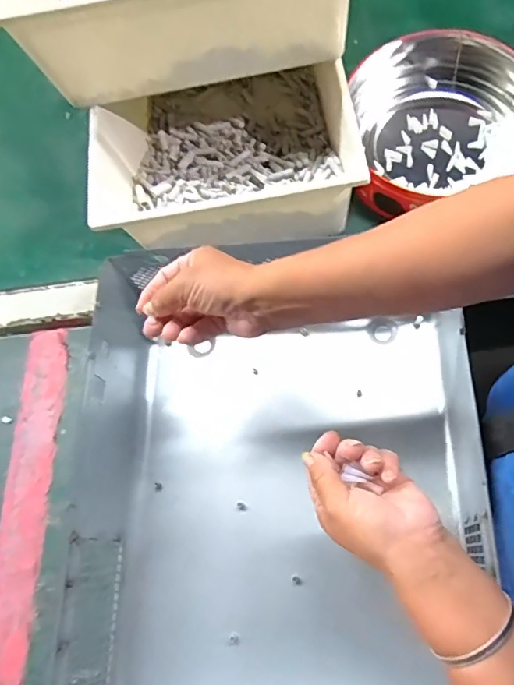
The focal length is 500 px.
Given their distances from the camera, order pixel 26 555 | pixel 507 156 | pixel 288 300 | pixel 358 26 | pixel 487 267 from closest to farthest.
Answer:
1. pixel 487 267
2. pixel 288 300
3. pixel 26 555
4. pixel 507 156
5. pixel 358 26

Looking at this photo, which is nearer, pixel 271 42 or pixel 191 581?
pixel 191 581

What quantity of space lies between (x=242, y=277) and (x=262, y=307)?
25mm

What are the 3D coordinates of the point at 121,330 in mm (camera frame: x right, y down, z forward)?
(-133, -10, 544)

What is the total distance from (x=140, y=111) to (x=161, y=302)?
0.429m

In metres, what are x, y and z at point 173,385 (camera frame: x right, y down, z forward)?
(-0.084, 0.048, 0.552)

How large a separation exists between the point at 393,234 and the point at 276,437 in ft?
0.864

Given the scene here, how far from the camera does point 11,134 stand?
0.741 metres

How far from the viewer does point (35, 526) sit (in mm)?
522

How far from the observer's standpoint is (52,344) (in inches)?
23.73

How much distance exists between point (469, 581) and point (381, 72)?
0.593m

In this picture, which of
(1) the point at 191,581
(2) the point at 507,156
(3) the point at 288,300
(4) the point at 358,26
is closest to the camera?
(3) the point at 288,300

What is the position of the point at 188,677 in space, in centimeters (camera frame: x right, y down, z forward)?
(-5.7, 29.3, 43.5)

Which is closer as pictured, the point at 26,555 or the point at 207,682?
the point at 207,682

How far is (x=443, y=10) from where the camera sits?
718 mm

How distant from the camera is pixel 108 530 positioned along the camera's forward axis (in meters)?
0.477

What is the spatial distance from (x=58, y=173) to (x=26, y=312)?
0.200m

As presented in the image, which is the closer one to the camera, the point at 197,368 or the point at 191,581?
the point at 191,581

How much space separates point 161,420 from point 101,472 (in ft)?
0.252

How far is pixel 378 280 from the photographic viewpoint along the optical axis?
1.091ft

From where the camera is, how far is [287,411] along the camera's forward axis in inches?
20.69

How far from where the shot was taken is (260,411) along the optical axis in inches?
20.79

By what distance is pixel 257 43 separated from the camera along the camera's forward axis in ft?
1.763
